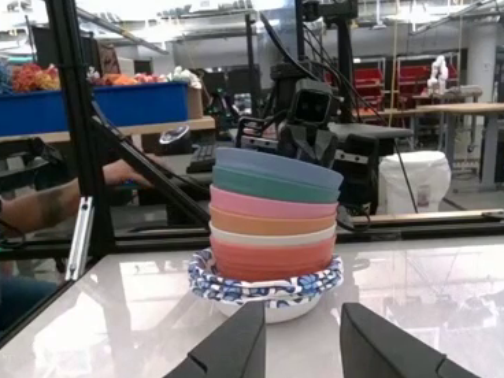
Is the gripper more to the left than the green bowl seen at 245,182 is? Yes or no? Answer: No.
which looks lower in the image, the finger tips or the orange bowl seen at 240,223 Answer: The finger tips are lower in the image.
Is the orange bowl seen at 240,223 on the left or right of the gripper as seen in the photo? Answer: For the orange bowl seen at 240,223, it's left.
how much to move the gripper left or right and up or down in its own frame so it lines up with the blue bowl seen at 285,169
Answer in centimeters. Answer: Move 1.8 cm right and 3.3 cm down.
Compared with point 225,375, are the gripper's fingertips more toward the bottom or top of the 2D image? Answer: The gripper's fingertips are closer to the top edge than point 225,375.
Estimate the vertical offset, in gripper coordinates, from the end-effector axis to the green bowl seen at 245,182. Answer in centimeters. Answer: Move the gripper 4.8 cm down.
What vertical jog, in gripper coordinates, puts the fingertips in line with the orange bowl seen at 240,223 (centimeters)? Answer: The gripper should go 9.5 cm down.
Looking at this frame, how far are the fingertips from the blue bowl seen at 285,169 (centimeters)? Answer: That's about 38.2 cm.
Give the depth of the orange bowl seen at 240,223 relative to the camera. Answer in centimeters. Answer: Close to 49.7 cm.
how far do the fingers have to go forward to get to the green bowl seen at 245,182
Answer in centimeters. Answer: About 38.0 cm along the axis.
